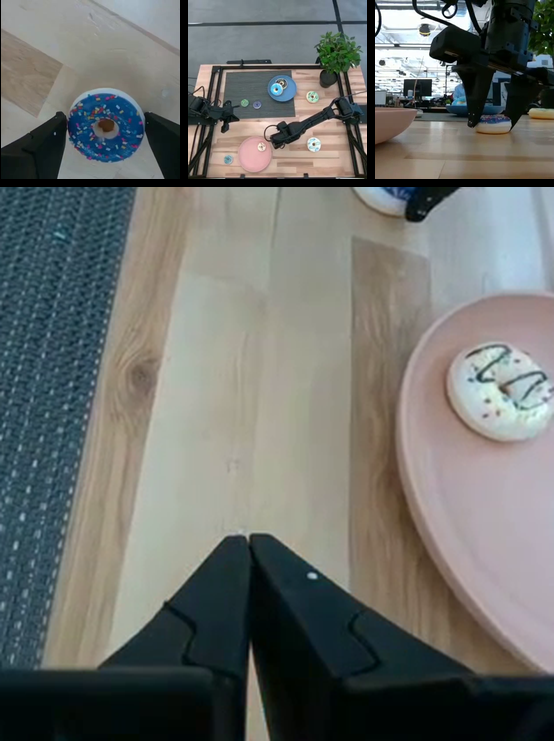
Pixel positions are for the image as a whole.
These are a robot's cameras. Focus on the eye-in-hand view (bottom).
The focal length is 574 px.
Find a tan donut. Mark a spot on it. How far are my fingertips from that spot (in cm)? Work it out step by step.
Where the fingertips would meet: pixel (252, 564), depth ≈ 11.0 cm
Tan donut: pixel (509, 390), depth ≈ 27.0 cm
Forward = object depth - fingertip depth = 27.0 - 11.0 = 16.0 cm
Right of the fingertips ≈ 13.6 cm
Down from the fingertips ≈ -5.4 cm
Total distance = √(forward² + right² + down²) = √(16.0² + 13.6² + (-5.4)²) = 21.7 cm
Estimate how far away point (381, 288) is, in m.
0.306
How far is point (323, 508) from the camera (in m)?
0.243
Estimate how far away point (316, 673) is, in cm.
6.3
